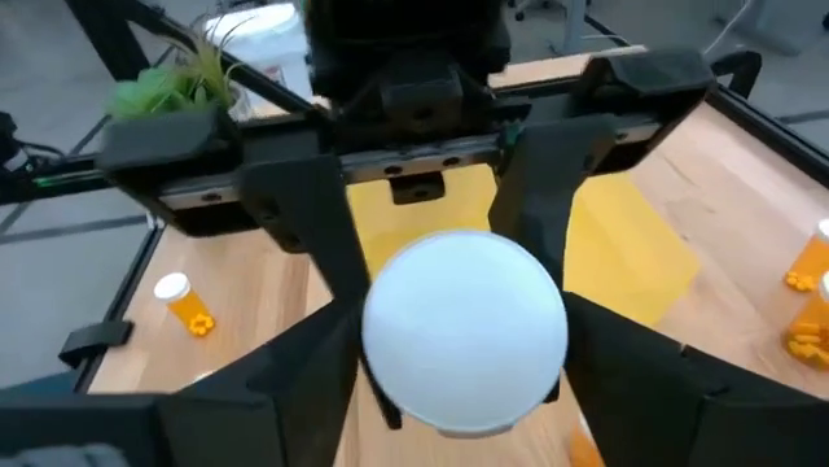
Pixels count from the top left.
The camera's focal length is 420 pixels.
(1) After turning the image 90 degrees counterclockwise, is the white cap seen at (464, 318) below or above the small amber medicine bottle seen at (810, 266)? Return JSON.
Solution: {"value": "below"}
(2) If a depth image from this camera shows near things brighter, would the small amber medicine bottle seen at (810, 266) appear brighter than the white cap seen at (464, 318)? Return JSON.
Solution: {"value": "no"}
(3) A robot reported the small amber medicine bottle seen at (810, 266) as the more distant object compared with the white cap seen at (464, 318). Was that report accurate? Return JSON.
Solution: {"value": "yes"}
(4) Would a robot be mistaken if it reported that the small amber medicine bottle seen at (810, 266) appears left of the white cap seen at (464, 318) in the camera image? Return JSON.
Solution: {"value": "yes"}
